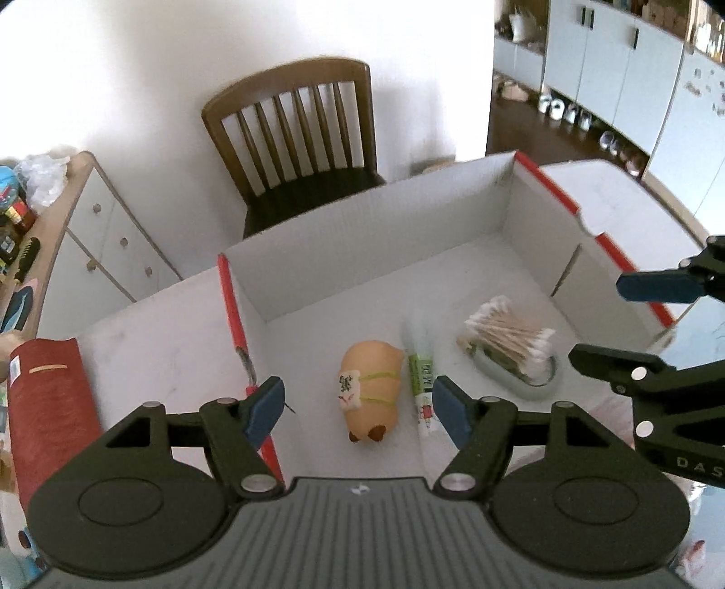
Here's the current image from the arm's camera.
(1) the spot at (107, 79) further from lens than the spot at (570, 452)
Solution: yep
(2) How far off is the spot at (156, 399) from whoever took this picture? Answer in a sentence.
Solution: The spot at (156, 399) lies at roughly 29.7 centimeters from the camera.
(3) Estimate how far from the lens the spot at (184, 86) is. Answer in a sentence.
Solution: From the lens, the spot at (184, 86) is about 65.8 centimeters away.
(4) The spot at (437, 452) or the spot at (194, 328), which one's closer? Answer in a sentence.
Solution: From the camera's viewpoint, the closer of the spot at (194, 328) and the spot at (437, 452) is the spot at (437, 452).
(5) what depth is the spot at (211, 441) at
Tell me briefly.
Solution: The depth at the spot at (211, 441) is 7.6 centimeters.
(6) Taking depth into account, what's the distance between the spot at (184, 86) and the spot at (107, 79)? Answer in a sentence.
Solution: From the spot at (184, 86) to the spot at (107, 79) it is 22.3 centimeters.
